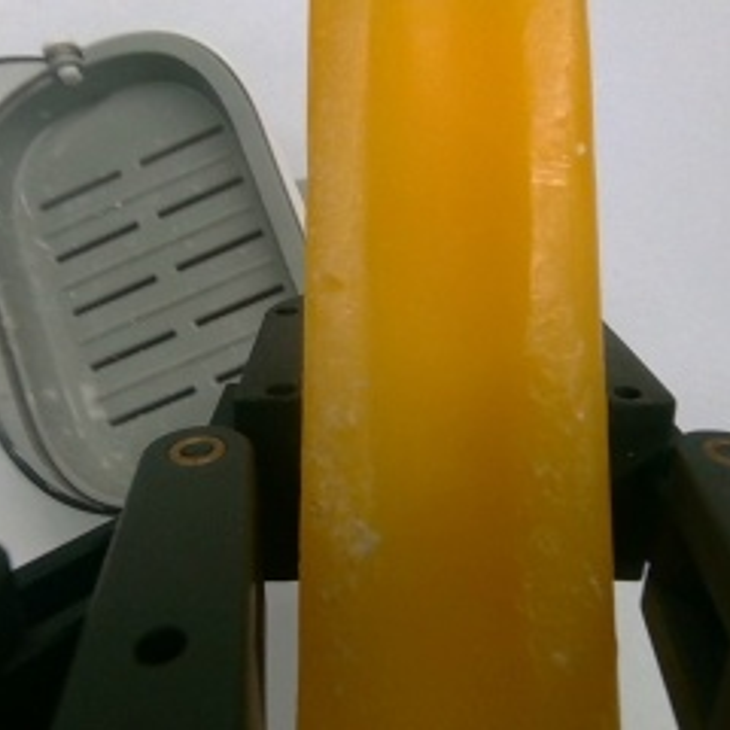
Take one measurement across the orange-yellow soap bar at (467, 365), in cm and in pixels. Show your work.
Actual span ~ 3.4 cm
Edges: (305, 365), (603, 365)
Span in pixels = 603 - 305 = 298 px
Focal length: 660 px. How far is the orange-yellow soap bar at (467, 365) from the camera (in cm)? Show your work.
Depth = focal length * actual span / span in pixels = 660 * 3.4 / 298 = 7.5 cm
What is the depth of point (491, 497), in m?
0.07
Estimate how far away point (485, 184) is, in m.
0.08
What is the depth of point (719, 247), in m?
0.25
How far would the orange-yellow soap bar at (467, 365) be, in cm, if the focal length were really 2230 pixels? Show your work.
Depth = focal length * actual span / span in pixels = 2230 * 3.4 / 298 = 25.4 cm
